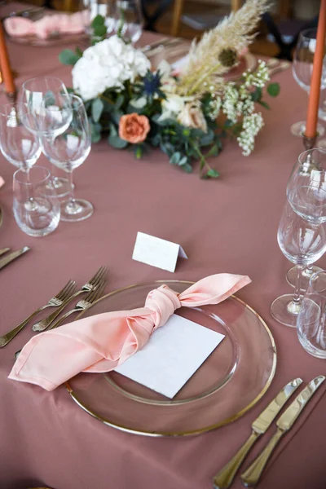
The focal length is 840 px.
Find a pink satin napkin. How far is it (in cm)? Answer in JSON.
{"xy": [111, 333], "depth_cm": 123.9}
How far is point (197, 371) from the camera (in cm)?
120.7
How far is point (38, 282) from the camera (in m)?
1.400
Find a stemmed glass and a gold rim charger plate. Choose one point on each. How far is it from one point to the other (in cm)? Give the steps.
Stemmed glass: at (71, 156), depth ≈ 157.2 cm
Gold rim charger plate: at (201, 389), depth ≈ 117.8 cm
Difference in the image plane ≈ 43.2 cm
Depth difference = 157.2 - 117.8 = 39.4 cm
Total distance = sqrt(difference in the image plane^2 + depth difference^2) = sqrt(43.2^2 + 39.4^2) = 58.5 cm
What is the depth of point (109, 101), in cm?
175.7
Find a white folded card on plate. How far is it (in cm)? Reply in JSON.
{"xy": [171, 355], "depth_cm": 122.6}
